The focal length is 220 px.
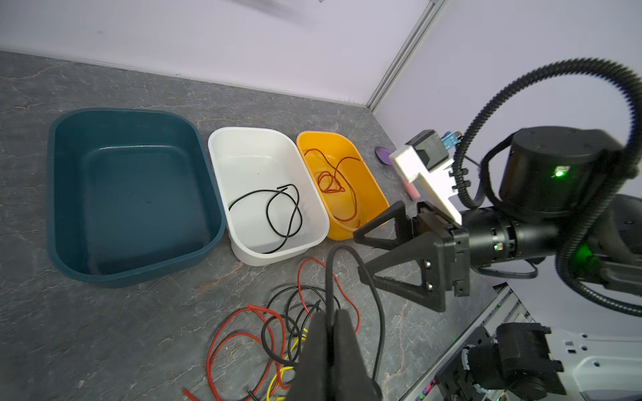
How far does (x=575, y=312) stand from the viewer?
1.782 ft

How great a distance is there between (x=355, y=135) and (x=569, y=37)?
1.698 feet

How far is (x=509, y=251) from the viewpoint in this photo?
0.744ft

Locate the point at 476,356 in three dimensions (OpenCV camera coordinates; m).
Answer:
(0.274, 0.270, 0.408)

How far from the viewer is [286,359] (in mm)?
309

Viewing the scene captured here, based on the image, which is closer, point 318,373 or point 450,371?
point 318,373

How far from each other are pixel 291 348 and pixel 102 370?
206 mm

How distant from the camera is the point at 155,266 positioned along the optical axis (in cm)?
24.8

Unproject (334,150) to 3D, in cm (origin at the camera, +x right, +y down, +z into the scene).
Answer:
(2.4, -11.2, 58.0)

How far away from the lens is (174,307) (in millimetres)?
289

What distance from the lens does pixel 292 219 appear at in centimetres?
43.0

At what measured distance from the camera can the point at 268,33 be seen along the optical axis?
0.569 metres

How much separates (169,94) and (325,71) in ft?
1.466

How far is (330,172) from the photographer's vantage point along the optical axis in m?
0.563

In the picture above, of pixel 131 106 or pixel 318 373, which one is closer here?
pixel 318 373

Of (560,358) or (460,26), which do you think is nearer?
(560,358)

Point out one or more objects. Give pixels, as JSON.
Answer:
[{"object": "cables", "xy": [279, 322]}, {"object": "black cable", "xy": [339, 246]}]

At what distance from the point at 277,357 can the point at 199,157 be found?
0.301 meters
